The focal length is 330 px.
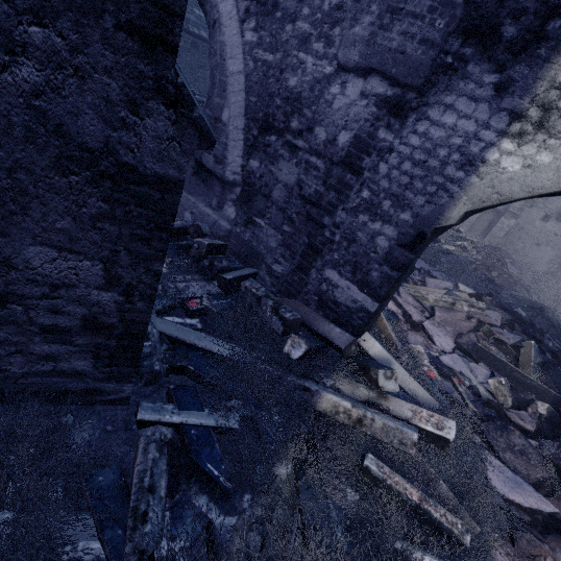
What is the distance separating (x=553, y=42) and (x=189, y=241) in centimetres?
437

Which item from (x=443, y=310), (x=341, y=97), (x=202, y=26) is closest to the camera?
(x=341, y=97)

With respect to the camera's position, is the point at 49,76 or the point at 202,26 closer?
the point at 49,76

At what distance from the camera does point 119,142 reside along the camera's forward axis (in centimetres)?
155

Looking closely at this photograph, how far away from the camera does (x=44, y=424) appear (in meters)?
2.01

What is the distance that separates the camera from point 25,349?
207 cm

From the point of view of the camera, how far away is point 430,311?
6.63 m

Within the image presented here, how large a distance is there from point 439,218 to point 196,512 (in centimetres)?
302

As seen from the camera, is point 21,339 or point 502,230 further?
point 502,230

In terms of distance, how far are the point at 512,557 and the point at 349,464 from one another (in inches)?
69.1

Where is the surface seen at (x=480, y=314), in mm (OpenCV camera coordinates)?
(3889, 657, 6520)

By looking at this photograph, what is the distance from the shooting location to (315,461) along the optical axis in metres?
2.50

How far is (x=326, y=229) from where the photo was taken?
12.4 feet

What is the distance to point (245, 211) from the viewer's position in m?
4.43

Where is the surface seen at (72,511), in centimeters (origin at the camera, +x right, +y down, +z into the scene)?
(-112, 124, 180)

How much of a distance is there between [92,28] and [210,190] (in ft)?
11.2

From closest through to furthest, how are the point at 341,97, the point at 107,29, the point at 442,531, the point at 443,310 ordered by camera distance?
the point at 107,29 → the point at 442,531 → the point at 341,97 → the point at 443,310

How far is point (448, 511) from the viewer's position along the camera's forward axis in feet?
9.23

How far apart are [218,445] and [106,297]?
1.47 m

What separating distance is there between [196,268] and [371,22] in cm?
325

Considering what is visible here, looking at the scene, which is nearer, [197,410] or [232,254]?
[197,410]

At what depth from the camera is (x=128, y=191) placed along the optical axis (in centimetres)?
169

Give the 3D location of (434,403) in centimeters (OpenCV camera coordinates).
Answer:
(171, 136, 373)
